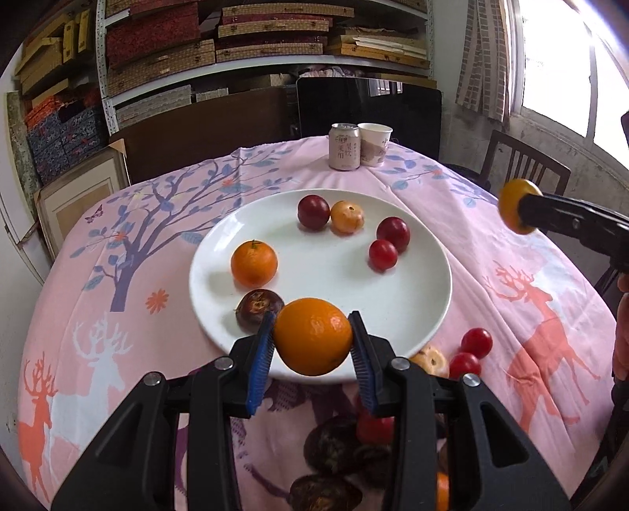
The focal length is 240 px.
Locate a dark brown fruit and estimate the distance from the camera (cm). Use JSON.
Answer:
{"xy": [258, 307], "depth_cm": 19.0}

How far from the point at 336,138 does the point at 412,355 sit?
408 mm

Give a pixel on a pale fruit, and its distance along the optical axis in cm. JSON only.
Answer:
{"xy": [431, 360], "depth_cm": 15.1}

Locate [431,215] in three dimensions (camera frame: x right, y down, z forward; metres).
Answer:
(0.183, -0.067, 0.332)

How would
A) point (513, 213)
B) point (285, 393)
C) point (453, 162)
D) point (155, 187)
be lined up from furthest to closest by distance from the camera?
point (453, 162) → point (155, 187) → point (285, 393) → point (513, 213)

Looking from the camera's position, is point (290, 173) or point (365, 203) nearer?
point (365, 203)

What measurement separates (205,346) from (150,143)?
44.07 inches

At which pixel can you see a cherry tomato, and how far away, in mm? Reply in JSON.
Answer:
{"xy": [382, 254], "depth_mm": 237}

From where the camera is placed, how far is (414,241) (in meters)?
0.263

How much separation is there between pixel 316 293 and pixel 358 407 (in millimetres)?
114

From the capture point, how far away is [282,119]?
3.457 feet

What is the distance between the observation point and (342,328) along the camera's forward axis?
10.1 centimetres

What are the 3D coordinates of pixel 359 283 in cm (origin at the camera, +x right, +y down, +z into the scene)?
(4.8, 2.4, 23.8)

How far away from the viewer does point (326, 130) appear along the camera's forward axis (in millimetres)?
1085

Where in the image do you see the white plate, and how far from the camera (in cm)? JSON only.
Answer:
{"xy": [413, 291], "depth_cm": 22.3}

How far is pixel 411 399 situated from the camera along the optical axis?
0.196ft

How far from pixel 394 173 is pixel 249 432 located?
0.476 m

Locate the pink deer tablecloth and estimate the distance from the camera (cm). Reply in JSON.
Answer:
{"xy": [118, 315], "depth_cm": 21.1}

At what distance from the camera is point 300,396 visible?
6.42 inches

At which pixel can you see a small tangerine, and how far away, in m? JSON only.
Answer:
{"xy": [254, 262], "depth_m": 0.214}

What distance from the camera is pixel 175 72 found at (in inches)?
27.84

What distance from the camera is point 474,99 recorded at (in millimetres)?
947
